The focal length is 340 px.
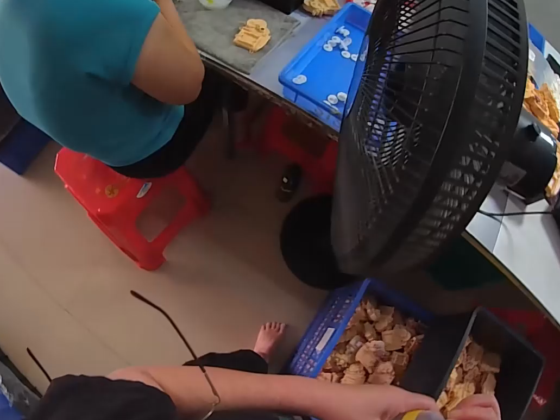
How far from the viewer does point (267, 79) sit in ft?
2.224

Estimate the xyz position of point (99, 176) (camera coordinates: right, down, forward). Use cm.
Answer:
(-49.0, -9.8, 81.7)

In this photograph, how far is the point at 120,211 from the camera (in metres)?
0.834

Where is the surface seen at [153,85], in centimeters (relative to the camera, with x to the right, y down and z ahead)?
(-19.8, -20.5, 48.7)

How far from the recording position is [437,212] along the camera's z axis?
8.32 inches

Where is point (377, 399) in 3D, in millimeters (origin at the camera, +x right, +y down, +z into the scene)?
(102, 180, 278)

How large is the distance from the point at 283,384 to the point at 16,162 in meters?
1.468

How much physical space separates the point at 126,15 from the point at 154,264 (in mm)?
985

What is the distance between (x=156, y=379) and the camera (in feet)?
0.953

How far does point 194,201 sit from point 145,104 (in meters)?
0.628

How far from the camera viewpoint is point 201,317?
1188 mm

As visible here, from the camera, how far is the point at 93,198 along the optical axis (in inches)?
31.62

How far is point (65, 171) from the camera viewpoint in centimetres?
81.0

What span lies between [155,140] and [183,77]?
180 millimetres

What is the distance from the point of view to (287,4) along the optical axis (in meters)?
0.704

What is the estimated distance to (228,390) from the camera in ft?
0.960

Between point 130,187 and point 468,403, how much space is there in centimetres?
86.9
